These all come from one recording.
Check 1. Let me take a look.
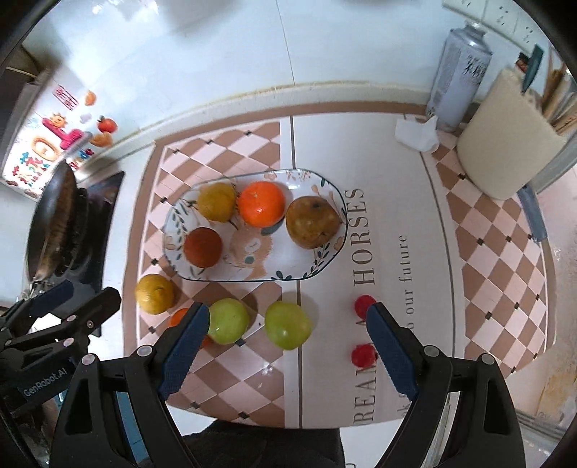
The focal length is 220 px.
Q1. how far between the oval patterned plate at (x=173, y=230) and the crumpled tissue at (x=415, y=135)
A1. 44.7 centimeters.

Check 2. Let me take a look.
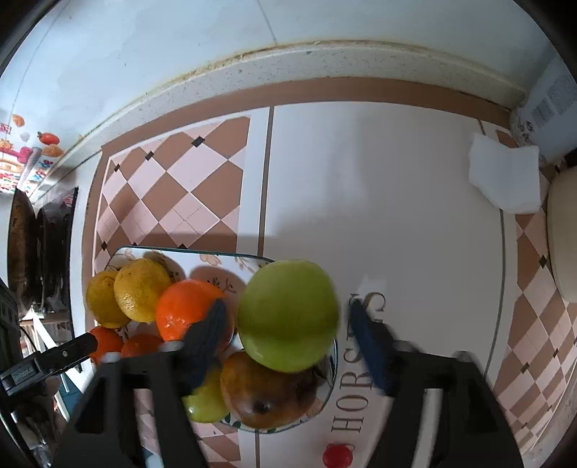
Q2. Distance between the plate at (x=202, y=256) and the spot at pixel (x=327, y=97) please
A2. 18.7 centimeters.

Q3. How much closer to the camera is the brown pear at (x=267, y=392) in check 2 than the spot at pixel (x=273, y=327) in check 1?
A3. 13.7 centimeters.

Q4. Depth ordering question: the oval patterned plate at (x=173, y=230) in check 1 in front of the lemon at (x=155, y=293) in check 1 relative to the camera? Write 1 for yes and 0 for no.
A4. 0

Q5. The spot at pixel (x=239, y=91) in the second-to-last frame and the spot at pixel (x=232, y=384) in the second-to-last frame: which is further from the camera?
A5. The spot at pixel (x=239, y=91) in the second-to-last frame.

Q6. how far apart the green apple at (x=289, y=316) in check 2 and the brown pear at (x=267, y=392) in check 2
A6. 5.5 centimeters.

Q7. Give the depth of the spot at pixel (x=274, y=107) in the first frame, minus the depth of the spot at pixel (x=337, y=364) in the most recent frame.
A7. 25.5 centimeters.

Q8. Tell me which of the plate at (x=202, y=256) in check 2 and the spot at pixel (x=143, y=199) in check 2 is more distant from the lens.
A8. The spot at pixel (x=143, y=199) in check 2.

